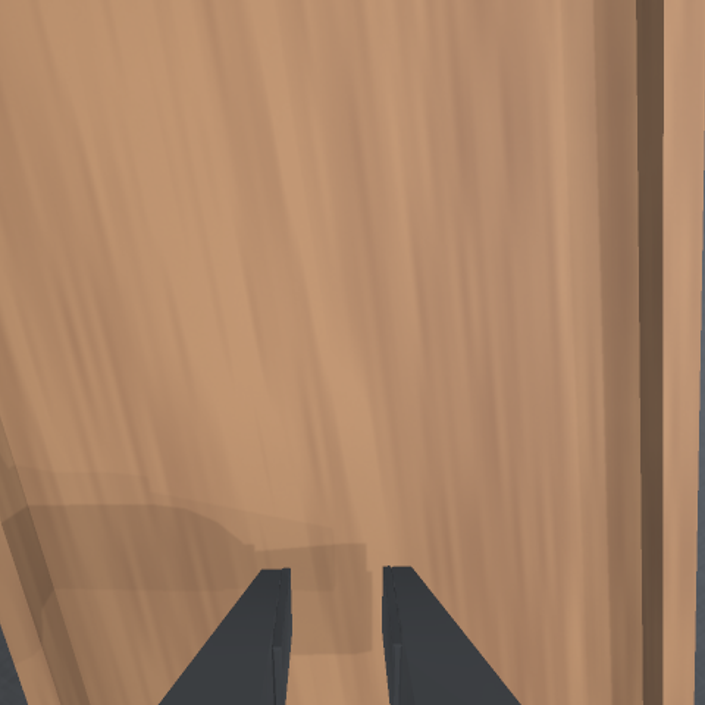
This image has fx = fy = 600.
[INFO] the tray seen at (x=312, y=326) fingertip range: 5.8 cm
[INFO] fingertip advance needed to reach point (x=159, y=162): 1.3 cm
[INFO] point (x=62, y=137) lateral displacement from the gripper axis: 5.0 cm left
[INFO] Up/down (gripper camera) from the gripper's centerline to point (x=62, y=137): Up
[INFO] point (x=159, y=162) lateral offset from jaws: 3.3 cm left
